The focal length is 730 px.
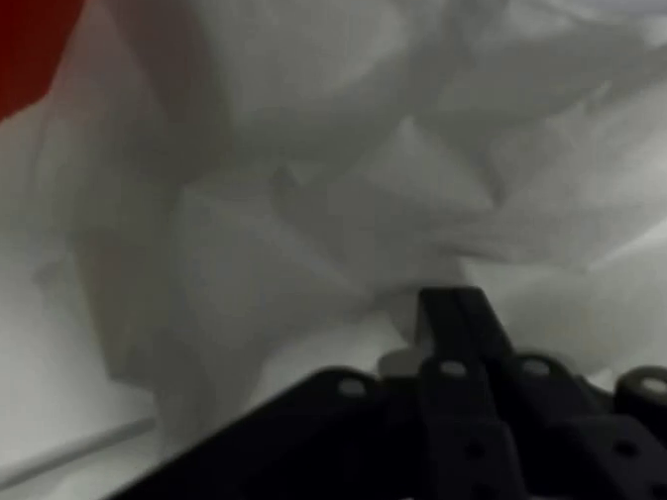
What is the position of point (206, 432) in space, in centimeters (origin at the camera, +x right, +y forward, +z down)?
(-3.3, 18.8, 4.7)

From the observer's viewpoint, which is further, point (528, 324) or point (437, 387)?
point (528, 324)

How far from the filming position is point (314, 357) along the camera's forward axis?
0.177m

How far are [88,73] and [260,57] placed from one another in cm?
3.9

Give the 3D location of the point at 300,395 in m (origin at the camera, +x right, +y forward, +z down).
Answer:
(-0.005, 0.118, 0.024)

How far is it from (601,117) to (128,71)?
0.352 ft

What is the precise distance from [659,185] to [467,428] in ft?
0.305

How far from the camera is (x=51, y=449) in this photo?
0.660ft

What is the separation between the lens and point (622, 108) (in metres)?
0.162

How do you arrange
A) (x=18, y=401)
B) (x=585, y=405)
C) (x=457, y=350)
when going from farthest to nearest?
(x=18, y=401)
(x=457, y=350)
(x=585, y=405)

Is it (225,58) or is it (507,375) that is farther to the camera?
(225,58)

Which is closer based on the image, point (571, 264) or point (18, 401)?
point (571, 264)

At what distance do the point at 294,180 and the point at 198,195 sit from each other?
2.4 centimetres

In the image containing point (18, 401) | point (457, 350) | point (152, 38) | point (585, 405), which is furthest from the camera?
point (18, 401)

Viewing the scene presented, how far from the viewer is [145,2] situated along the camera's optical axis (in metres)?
0.162

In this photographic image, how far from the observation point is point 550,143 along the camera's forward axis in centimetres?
16.3

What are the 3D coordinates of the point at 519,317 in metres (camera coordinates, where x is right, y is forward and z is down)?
(0.043, 0.170, 0.016)

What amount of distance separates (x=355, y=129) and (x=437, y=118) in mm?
19

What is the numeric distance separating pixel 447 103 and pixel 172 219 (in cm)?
7.3

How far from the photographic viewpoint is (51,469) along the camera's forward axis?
0.204m

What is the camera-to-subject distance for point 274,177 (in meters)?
0.177

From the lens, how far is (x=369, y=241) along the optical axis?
0.173m

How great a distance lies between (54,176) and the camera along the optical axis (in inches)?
6.84
